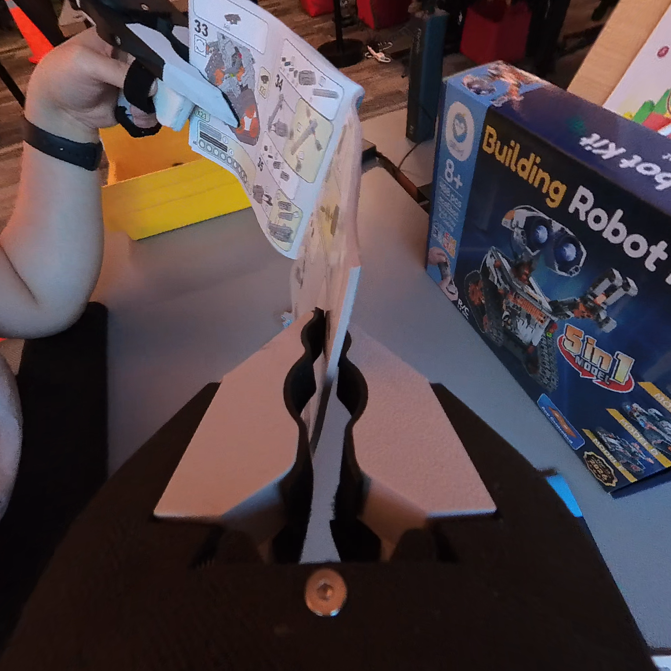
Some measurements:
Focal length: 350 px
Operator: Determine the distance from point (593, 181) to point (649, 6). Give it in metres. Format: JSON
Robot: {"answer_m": 0.175}
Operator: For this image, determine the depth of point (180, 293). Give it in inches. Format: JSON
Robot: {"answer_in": 20.0}
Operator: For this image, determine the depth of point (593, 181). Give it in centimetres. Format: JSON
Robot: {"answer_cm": 21.7}
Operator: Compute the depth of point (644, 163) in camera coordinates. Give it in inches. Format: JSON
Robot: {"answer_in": 8.3}
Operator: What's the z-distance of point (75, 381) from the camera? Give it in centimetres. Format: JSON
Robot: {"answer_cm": 40.8}
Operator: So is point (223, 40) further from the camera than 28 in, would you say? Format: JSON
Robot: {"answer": false}
